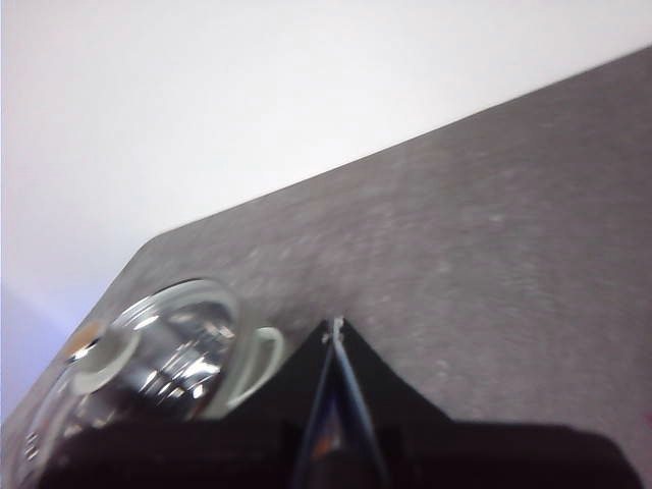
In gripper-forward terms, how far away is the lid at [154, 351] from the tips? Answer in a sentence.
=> Depth-wise, along the approach, the lid at [154, 351] lies in front of the fingers by 29.4 centimeters.
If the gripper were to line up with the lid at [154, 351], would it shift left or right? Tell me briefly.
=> Measured against the claw, the lid at [154, 351] lies left.
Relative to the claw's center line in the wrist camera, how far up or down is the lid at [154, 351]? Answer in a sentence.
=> The up/down offset of the lid at [154, 351] from the tool axis, in the gripper's frame, is 20.9 centimeters down.
